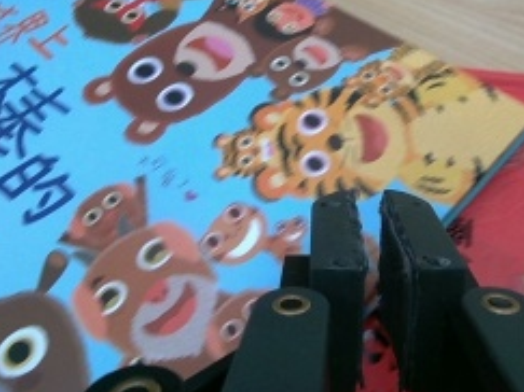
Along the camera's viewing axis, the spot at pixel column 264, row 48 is 6.5 inches out.
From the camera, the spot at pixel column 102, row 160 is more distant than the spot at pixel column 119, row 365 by 1.6 inches.
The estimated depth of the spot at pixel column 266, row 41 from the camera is 6.6 inches.
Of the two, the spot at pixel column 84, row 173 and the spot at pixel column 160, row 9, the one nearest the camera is the spot at pixel column 84, row 173.
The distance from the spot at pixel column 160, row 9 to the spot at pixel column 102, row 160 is 3.0 inches.
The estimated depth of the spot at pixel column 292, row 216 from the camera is 4.4 inches.
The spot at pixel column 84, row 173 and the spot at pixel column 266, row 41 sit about 3.0 inches from each other.
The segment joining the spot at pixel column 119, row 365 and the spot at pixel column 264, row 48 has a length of 4.4 inches.
